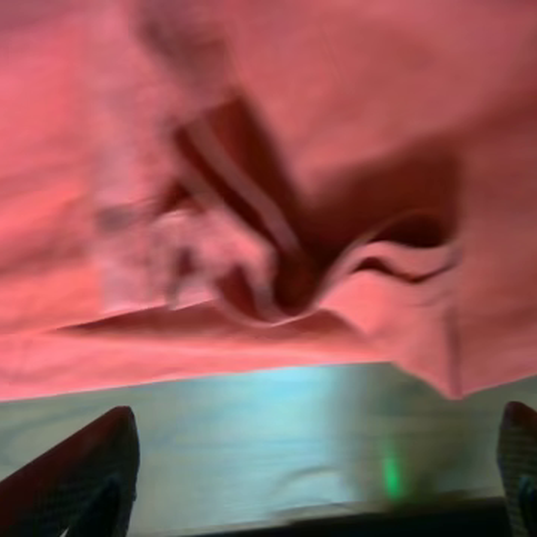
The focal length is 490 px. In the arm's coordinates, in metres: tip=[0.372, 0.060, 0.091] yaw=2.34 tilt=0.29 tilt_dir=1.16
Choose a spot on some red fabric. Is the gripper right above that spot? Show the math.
Red fabric: at (181, 188)
Going straight down, the gripper lands at: (286, 200)
Error right in the picture: about -0.033 m
Error up in the picture: about 0.007 m
Picture right, in the arm's axes = (cos(yaw), sin(yaw)) = (cos(2.34), sin(2.34)) = (-0.696, 0.718)
Picture up, in the arm's axes = (-sin(yaw), cos(yaw)) = (-0.718, -0.696)
Move = error right * picture right + error up * picture up = -0.033 * (-0.696, 0.718) + 0.007 * (-0.718, -0.696) = (0.018, -0.029) m
New position = tip + move = (0.372, 0.060) + (0.018, -0.029) = (0.390, 0.031) m
Length of the move = sqrt(0.018^2 + (-0.029)^2) = 0.034 m
Lined up (within 0.02 m)? 0.034 >= 0.02, so no
